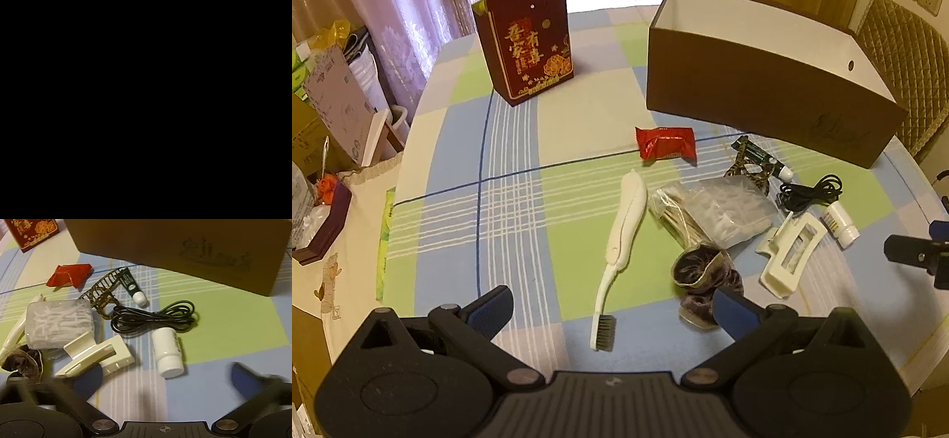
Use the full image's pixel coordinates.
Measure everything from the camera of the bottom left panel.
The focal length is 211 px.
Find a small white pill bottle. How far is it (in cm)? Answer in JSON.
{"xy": [168, 352], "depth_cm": 20.2}
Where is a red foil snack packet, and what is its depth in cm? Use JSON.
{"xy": [70, 276], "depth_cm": 29.4}
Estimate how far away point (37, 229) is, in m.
0.385
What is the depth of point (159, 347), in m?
0.209
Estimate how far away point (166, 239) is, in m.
0.253
